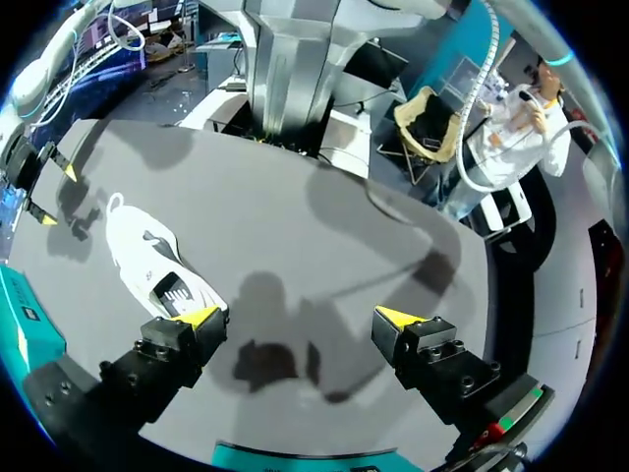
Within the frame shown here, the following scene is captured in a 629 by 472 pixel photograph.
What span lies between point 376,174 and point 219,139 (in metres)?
1.404

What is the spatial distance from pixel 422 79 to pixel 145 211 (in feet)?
7.262

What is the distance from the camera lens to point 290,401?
262 millimetres

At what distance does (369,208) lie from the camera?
0.435m

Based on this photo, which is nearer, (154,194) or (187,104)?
(154,194)

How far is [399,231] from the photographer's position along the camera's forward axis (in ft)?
1.420

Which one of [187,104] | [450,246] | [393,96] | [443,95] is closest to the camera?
[450,246]

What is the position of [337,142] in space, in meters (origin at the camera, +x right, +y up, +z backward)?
(0.127, 0.391, -0.809)

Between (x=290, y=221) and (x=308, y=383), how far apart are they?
11.40 inches

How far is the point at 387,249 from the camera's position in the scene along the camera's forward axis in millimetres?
409

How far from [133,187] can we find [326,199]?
0.436 m

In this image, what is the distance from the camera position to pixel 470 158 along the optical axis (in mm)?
852

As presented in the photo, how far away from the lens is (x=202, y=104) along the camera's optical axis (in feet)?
2.444

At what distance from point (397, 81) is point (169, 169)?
1.208 meters

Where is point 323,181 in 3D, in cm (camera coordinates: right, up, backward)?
(3.5, 11.5, -43.6)

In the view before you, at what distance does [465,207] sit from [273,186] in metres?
1.232

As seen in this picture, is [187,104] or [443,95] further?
[187,104]

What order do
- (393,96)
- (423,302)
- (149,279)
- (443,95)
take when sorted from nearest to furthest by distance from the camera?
(149,279) < (423,302) < (393,96) < (443,95)

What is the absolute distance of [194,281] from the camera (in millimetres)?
242

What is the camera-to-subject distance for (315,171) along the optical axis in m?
0.442

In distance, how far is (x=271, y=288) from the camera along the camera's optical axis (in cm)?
33.1

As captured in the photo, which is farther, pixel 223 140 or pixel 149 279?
pixel 223 140

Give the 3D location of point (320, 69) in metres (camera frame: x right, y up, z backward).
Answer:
(0.043, 0.529, -0.509)
